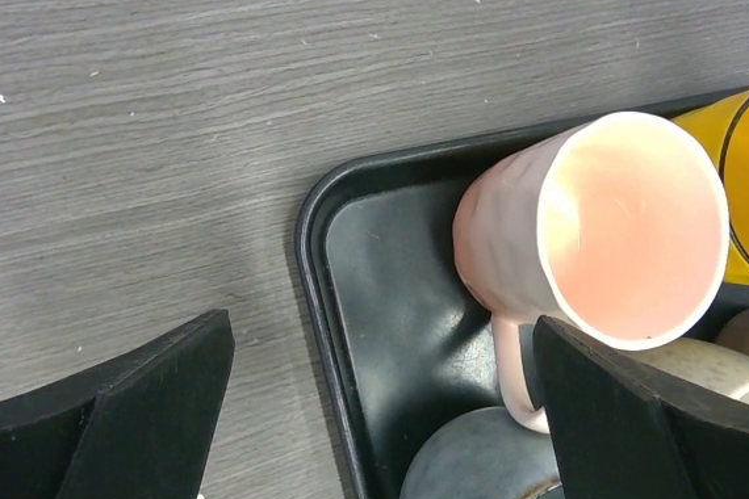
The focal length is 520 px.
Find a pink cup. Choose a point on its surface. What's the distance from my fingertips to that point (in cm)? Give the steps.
Where the fingertips would meet: pixel (381, 323), depth ≈ 14.9 cm
Pink cup: pixel (594, 229), depth ≈ 25.9 cm
Forward = object depth − fingertip depth = 25.9 − 14.9 = 11.0 cm
Right of the fingertips ≈ 10.6 cm
Down from the fingertips ≈ -3.5 cm
Total distance = √(forward² + right² + down²) = √(11.0² + 10.6² + (-3.5)²) = 15.7 cm
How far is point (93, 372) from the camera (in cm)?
9.6
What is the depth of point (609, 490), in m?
0.099
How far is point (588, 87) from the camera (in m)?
0.287
